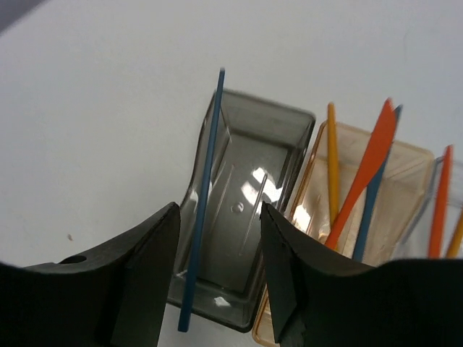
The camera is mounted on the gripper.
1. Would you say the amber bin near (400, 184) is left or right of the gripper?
The answer is right.
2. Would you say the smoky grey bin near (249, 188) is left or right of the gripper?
The answer is right.
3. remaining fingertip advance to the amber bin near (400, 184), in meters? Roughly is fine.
Roughly 0.05 m.
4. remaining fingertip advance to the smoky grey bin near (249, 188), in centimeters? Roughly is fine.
Looks like 8 cm.
